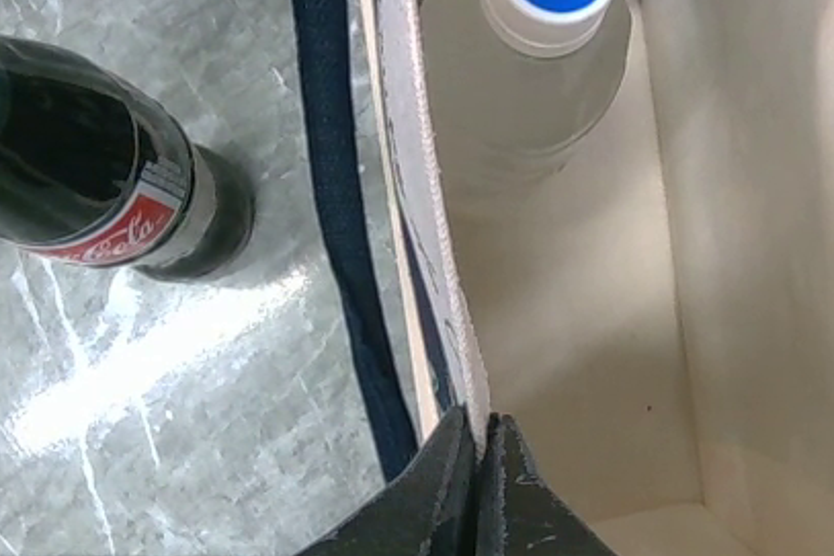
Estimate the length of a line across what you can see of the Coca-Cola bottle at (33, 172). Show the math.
Real size ≈ 5.1 cm
Endpoints: (8, 241), (76, 56)
Size in pixels = √((76 − 8)² + (241 − 56)²) = 197 px
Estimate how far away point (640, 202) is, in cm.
39.0
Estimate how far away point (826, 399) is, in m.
0.272
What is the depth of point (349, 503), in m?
0.377
